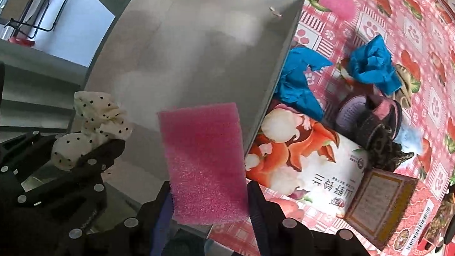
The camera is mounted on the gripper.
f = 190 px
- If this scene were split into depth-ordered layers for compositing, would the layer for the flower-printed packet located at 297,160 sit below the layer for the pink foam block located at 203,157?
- yes
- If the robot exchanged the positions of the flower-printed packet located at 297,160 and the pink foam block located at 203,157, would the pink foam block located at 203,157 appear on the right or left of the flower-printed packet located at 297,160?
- right
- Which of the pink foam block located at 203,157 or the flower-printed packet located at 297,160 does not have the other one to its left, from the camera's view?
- the pink foam block
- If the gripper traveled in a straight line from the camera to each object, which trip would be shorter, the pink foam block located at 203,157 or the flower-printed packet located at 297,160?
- the pink foam block
